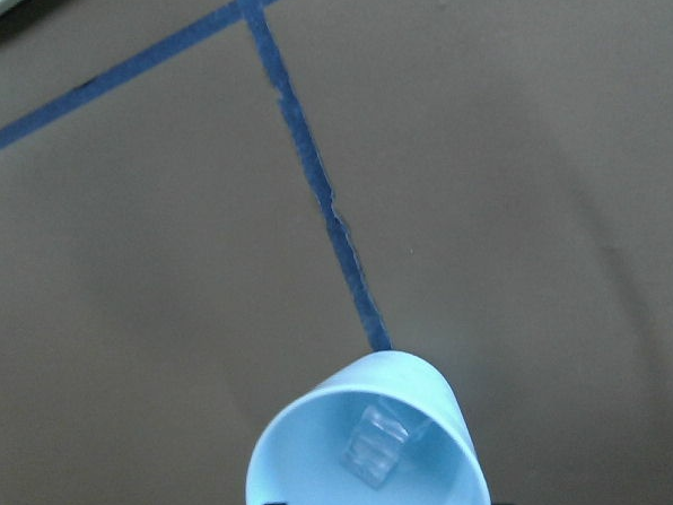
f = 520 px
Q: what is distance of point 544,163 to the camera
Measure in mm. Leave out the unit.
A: 218
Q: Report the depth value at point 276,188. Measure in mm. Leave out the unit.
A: 246
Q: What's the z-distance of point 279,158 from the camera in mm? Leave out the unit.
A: 245
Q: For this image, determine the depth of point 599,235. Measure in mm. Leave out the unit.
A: 215
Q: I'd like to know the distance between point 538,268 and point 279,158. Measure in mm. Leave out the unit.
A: 126
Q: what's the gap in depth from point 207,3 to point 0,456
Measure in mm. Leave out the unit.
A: 47
